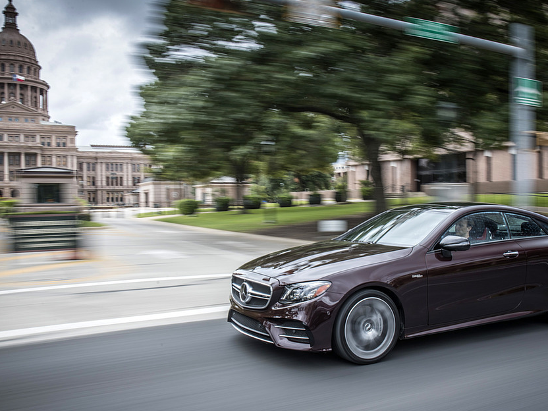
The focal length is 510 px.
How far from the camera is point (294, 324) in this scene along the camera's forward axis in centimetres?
439

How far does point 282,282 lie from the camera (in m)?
4.54

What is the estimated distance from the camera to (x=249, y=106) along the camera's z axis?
14493 millimetres

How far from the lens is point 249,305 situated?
4816 millimetres

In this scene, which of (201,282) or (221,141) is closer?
(201,282)

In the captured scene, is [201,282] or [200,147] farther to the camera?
[200,147]

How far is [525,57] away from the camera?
12.0 m

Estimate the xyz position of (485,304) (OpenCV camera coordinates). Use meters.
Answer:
(2.21, 1.03, 5.21)

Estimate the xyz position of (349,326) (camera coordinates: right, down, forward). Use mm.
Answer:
(680, 1090, 4515)

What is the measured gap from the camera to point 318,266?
468 centimetres

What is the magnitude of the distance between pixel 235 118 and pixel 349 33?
4.07m

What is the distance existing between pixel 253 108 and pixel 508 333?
34.2 feet

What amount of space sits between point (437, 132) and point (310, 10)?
6893 millimetres

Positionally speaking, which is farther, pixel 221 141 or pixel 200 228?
pixel 200 228

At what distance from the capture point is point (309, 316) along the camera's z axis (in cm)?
435

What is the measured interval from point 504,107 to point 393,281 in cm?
1323

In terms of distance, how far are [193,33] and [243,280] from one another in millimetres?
12077

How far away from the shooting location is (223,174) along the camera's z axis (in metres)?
29.6

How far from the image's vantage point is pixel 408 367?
452cm

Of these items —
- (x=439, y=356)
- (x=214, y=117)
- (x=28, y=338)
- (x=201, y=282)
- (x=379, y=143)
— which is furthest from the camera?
(x=379, y=143)

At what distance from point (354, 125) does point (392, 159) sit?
4092 centimetres

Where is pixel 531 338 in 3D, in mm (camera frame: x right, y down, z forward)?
(2760, 1431, 5338)

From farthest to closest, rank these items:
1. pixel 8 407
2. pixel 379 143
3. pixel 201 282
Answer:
pixel 379 143, pixel 201 282, pixel 8 407
